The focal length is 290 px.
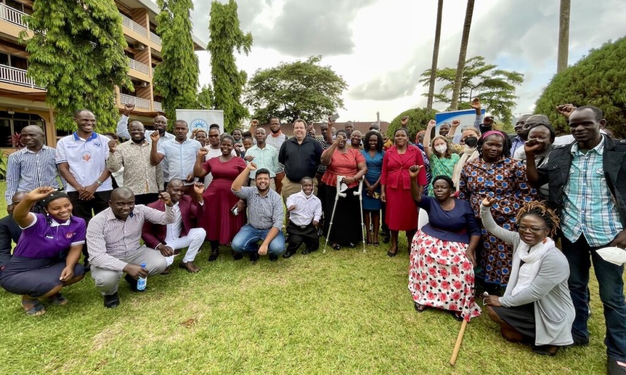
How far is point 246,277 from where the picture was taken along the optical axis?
4.05 metres

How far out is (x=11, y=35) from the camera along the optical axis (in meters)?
13.8

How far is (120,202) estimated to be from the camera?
10.7 ft

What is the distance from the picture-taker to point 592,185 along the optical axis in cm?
239

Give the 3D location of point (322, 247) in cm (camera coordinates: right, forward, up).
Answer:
(17, 526, -109)

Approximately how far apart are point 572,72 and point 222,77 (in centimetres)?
1994

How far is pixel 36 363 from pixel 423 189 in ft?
16.4

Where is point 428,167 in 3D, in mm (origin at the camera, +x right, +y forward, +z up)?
(2033, 5074, 354)

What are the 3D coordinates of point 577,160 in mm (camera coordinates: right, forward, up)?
(2261, 2473, 230)

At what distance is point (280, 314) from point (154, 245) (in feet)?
6.42

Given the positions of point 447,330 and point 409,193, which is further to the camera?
point 409,193

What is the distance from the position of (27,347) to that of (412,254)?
4.00 m

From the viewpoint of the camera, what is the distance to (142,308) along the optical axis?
3.27 m

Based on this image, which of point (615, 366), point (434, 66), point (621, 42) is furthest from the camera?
point (434, 66)

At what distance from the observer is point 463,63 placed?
1109cm

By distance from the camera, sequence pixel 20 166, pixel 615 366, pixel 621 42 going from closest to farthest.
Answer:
pixel 615 366 < pixel 20 166 < pixel 621 42

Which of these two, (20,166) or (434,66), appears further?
(434,66)

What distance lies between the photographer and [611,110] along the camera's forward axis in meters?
4.78

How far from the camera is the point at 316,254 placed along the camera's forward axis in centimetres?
491

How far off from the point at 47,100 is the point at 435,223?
14.5 m

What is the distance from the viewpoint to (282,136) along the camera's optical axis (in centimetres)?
620

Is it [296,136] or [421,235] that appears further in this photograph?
[296,136]

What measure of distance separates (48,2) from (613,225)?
51.5 feet
